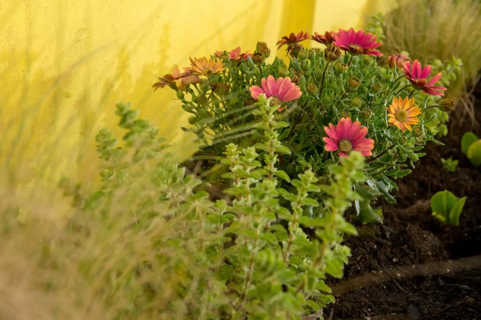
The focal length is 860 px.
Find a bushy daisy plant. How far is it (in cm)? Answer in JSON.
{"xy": [316, 105], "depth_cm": 102.4}
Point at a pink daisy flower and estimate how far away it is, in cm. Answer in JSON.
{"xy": [276, 90], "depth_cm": 96.7}
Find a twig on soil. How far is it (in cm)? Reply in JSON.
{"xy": [425, 270], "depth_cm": 110.1}
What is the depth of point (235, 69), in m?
1.058
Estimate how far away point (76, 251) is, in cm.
78.2
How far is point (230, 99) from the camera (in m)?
1.020
